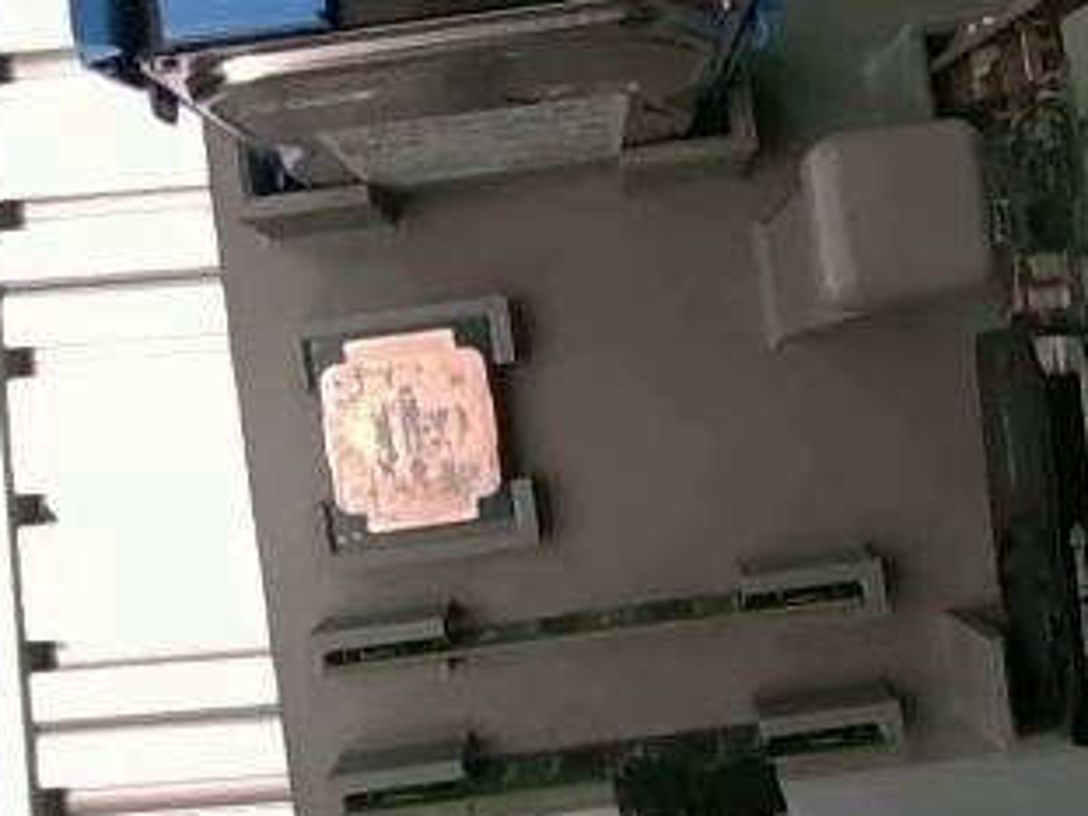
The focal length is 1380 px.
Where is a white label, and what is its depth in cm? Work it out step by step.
Location: (568, 131)
Endpoints: (343, 162), (624, 124)
Size in pixels = sqrt((624 - 343)**2 + (162 - 124)**2) = 284 px
Actual size ~ 6.2 cm
Distance from the camera = focal length * actual size / size in pixels = 1380 * 6.2 / 284 = 30.1 cm
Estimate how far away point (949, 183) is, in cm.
22.9
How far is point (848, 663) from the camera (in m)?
0.362
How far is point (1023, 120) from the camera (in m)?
0.306
